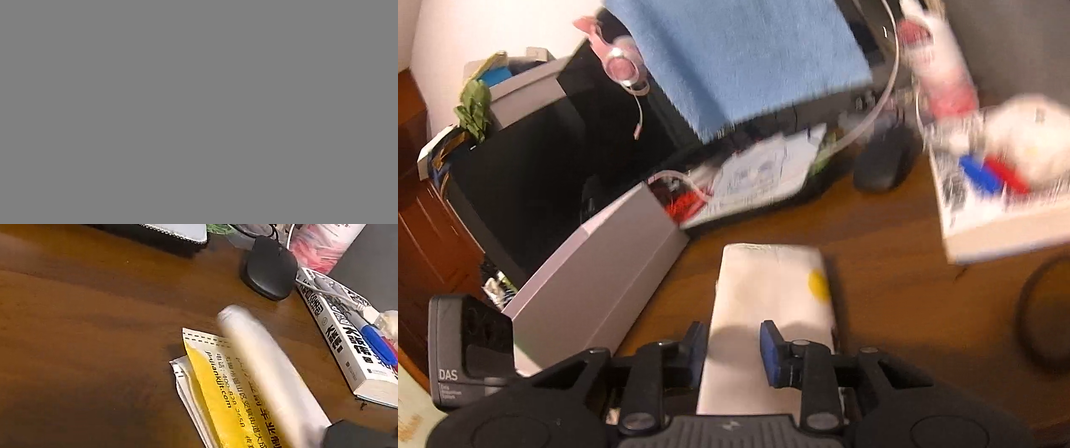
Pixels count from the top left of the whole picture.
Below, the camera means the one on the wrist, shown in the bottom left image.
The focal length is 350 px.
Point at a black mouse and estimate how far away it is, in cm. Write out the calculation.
Pixel: (270, 269)
Edge pixels: (246, 253), (294, 283)
Apparent span = √((294 - 246)² + (283 - 253)²) = 57 px
Real span ≈ 6.0 cm
Distance = focal length · real span / apparent span = 350 · 6.0 / 57 = 36.8 cm
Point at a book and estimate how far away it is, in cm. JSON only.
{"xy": [362, 358], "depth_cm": 31.0}
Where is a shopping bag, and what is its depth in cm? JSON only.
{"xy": [287, 405], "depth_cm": 16.8}
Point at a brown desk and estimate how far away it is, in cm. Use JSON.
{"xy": [52, 348], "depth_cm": 16.9}
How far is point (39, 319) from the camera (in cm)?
17.6
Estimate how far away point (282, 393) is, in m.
0.173
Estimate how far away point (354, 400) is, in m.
0.303
